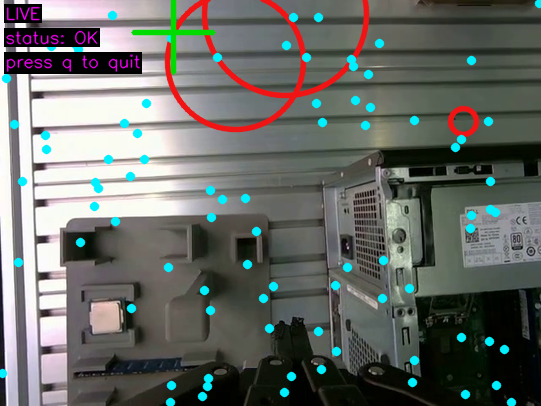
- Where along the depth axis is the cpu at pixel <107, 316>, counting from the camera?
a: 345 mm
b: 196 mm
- a: 345 mm
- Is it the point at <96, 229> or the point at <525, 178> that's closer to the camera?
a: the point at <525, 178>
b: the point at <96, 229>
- a: the point at <525, 178>
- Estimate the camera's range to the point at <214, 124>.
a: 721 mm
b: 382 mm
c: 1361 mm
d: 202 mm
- b: 382 mm
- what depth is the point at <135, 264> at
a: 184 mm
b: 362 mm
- b: 362 mm
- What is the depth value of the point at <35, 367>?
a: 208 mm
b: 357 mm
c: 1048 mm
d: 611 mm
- b: 357 mm
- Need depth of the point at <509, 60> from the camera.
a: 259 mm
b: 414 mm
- b: 414 mm
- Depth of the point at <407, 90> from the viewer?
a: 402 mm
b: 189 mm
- a: 402 mm
